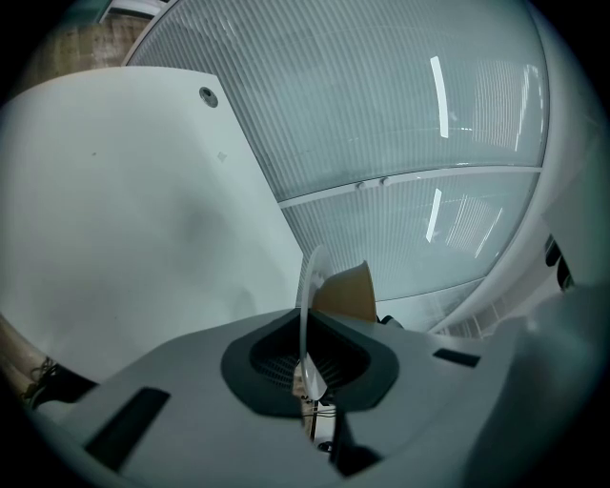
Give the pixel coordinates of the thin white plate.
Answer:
(310, 287)

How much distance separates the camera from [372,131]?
1.258ft

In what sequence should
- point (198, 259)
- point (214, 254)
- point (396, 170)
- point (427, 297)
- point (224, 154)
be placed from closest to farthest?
1. point (198, 259)
2. point (214, 254)
3. point (224, 154)
4. point (396, 170)
5. point (427, 297)

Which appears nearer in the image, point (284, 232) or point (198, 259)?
point (198, 259)

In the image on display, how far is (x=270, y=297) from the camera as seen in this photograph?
0.398 m

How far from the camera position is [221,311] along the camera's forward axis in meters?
0.236

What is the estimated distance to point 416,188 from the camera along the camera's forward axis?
0.494 meters

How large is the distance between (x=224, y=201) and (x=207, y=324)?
0.246m

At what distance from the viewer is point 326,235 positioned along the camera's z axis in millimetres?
727

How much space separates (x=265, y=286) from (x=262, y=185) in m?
0.316

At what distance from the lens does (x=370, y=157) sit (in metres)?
0.450

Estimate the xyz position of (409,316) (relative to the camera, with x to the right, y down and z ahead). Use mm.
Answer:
(1244, 890, 1389)

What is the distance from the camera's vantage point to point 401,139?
0.380m

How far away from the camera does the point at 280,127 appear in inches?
16.09

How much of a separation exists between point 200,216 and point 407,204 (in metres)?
0.733

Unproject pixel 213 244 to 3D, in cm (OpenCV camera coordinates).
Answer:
(-17.4, 0.3, 24.8)

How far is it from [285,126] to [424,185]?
590 mm

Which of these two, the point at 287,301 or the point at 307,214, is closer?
the point at 287,301
